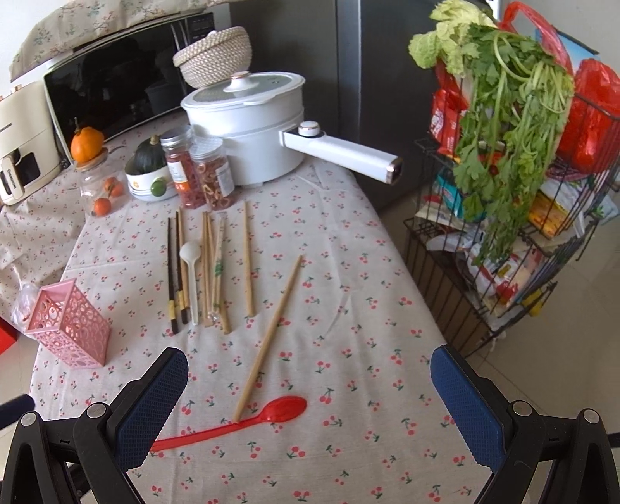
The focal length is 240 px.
estimated depth of the point at (x=264, y=402) ... 26.7 cm
camera range to the point at (x=255, y=270) ... 39.6 cm
depth at the point at (x=243, y=152) ... 46.2 cm
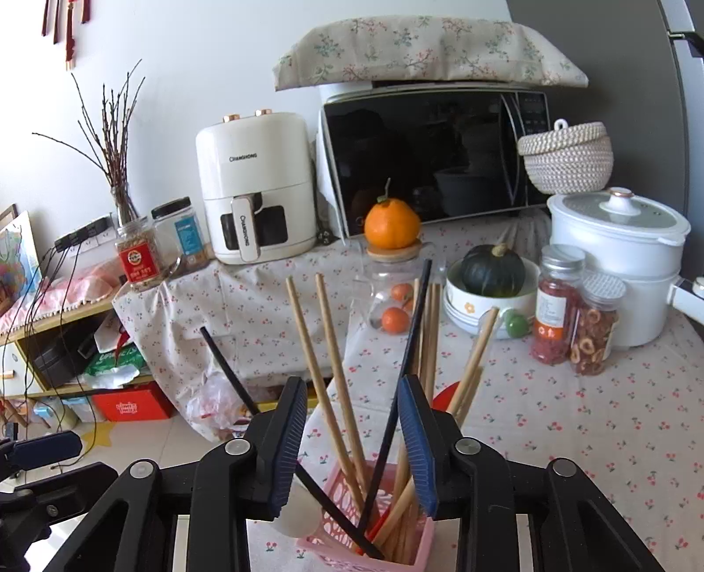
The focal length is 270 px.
estimated depth of the point at (x=250, y=470) ... 7.2 cm
camera range to the point at (x=253, y=495) ... 6.4 cm
depth at the point at (x=241, y=78) ... 66.9 cm
